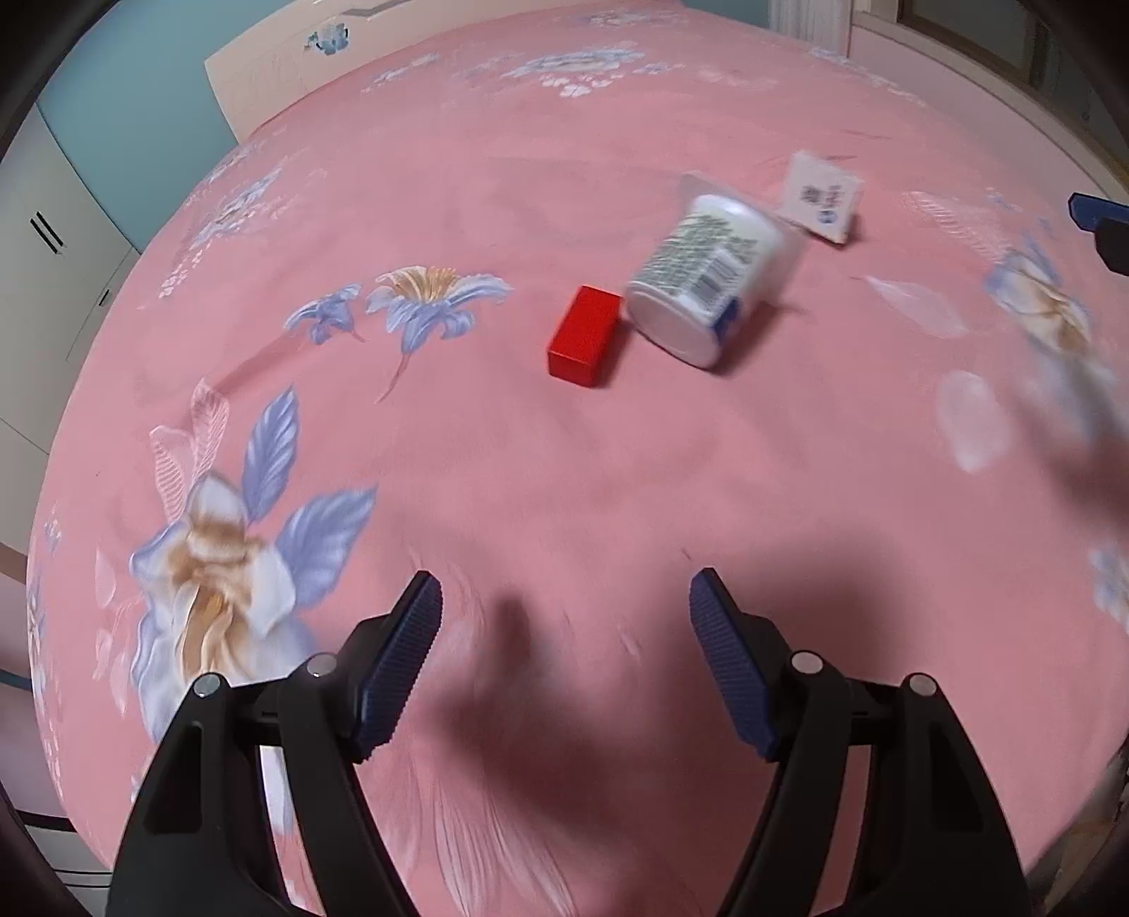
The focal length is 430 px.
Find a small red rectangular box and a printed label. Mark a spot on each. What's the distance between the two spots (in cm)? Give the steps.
Small red rectangular box: at (584, 337), depth ≈ 17.0 cm
Printed label: at (706, 279), depth ≈ 14.5 cm
Offset in the image plane ≈ 4.8 cm
Depth offset = 17.0 − 14.5 = 2.5 cm
Straight-line distance = √(offset in the image plane² + depth offset²) = √(4.8² + 2.5²) = 5.4 cm
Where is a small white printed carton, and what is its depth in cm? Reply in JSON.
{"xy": [823, 198], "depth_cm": 17.7}
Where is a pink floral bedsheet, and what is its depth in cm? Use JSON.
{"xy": [459, 459], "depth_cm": 17.1}
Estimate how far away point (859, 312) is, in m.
0.176
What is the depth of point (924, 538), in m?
0.127
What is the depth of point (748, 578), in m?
0.137
